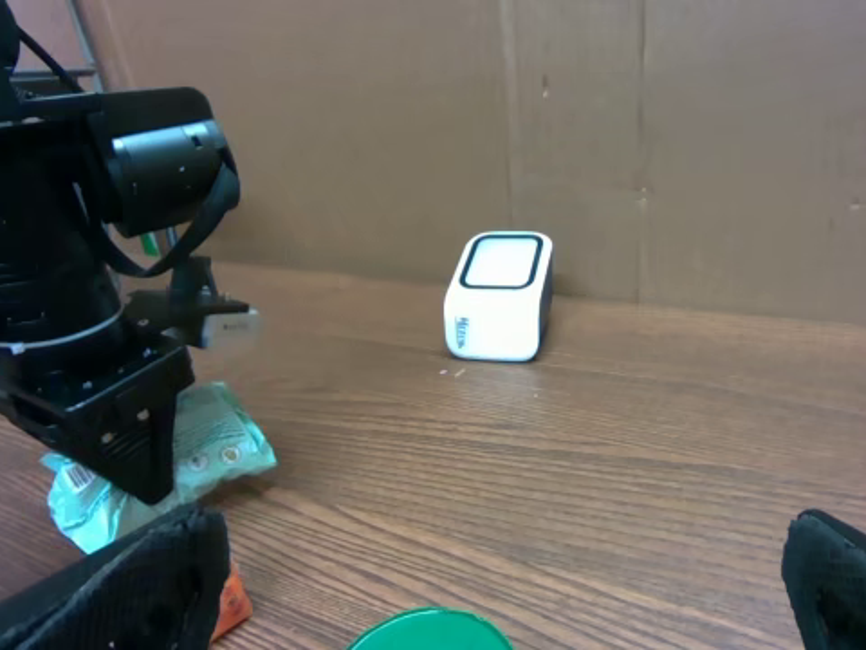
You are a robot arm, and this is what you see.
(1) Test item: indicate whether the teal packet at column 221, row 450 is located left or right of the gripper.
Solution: left
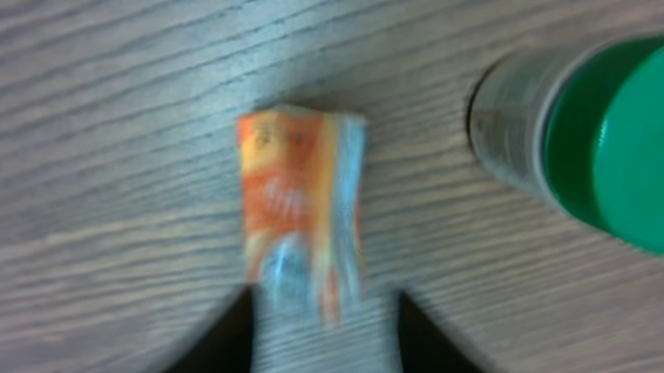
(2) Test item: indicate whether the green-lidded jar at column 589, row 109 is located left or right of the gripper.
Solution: right
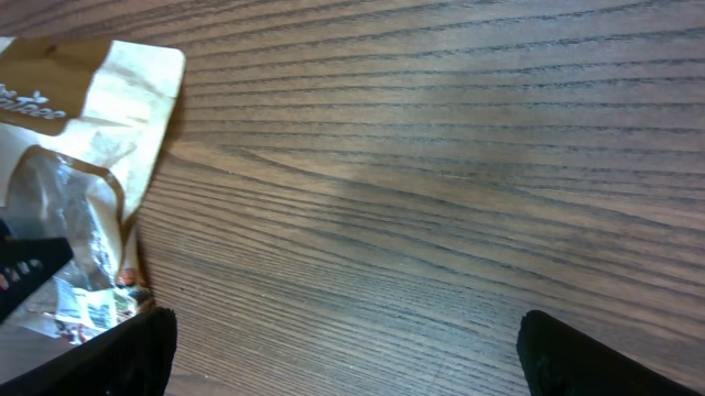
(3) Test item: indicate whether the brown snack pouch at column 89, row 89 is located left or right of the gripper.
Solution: left
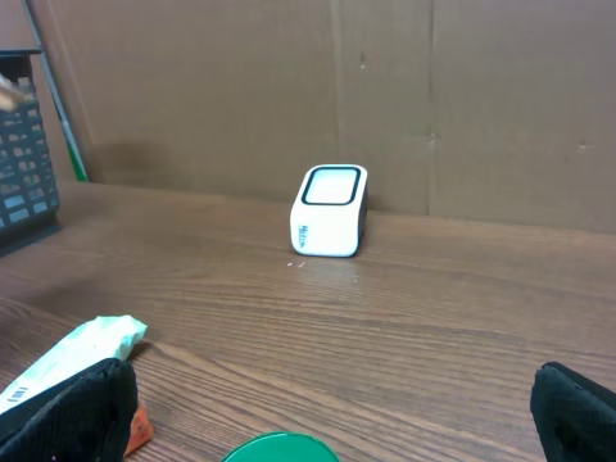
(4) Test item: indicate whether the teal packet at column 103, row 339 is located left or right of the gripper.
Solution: left
